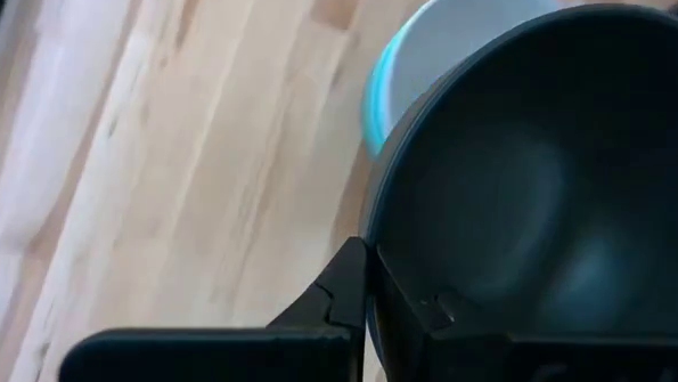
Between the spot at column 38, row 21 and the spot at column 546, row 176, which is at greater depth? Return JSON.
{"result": "spot at column 38, row 21"}
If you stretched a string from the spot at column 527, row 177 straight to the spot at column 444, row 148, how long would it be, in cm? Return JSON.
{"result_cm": 4.1}
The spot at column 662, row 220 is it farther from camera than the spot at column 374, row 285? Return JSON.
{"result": true}
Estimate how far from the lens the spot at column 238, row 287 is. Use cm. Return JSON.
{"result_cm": 33.7}
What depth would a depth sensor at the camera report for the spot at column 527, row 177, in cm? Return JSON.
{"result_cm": 15.1}
